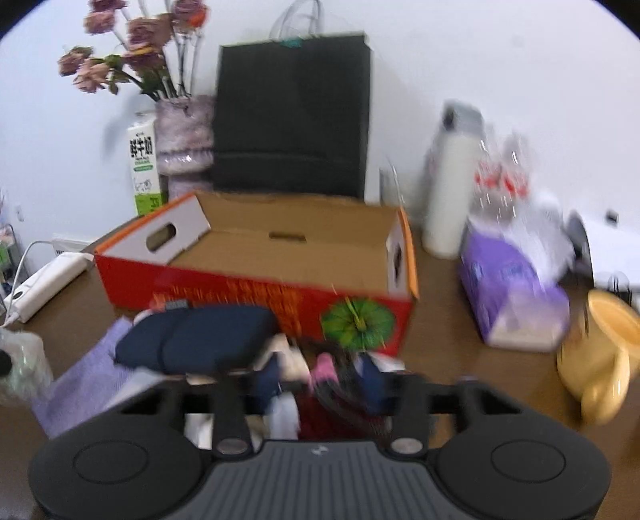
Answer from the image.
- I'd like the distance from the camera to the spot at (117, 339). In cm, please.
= 23.0
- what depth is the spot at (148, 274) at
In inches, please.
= 9.6
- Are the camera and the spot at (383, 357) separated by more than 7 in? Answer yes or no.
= Yes
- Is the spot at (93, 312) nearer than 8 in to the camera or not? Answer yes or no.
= No
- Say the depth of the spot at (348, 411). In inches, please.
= 6.4
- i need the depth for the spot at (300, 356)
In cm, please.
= 20.8
